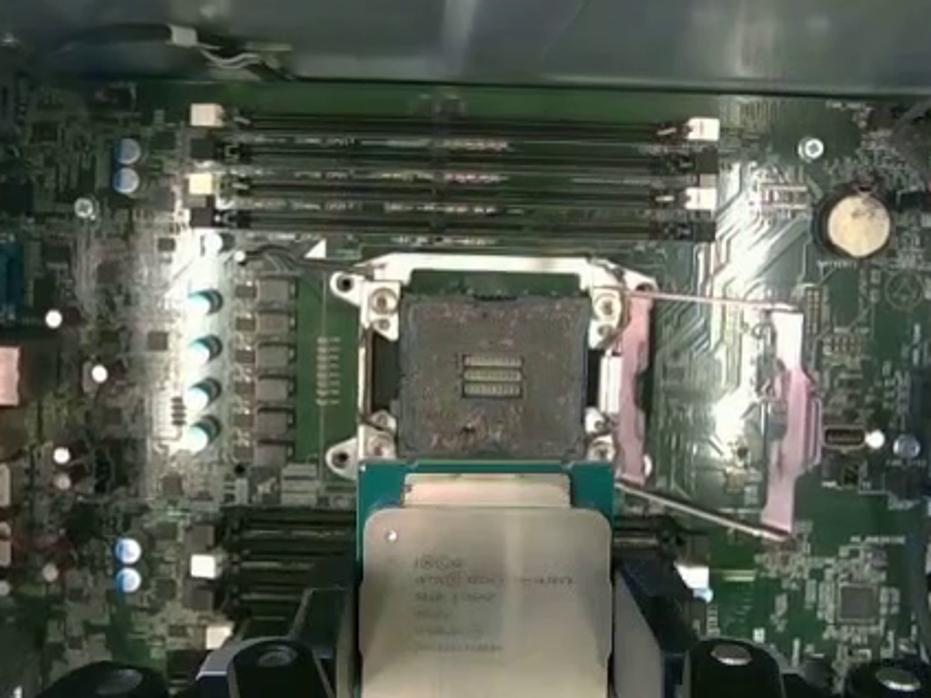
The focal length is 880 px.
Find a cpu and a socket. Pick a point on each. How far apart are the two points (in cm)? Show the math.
Cpu: at (487, 619), depth ≈ 15.0 cm
Socket: at (491, 366), depth ≈ 27.5 cm
Offset in the image plane ≈ 3.0 cm
Depth offset = 27.5 - 15.0 = 12.5 cm
Distance = sqrt(offset in the image plane^2 + depth offset^2) = sqrt(3.0^2 + 12.5^2) = 12.9 cm
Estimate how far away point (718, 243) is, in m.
0.28
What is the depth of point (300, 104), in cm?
27.4
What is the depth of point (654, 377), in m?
0.28
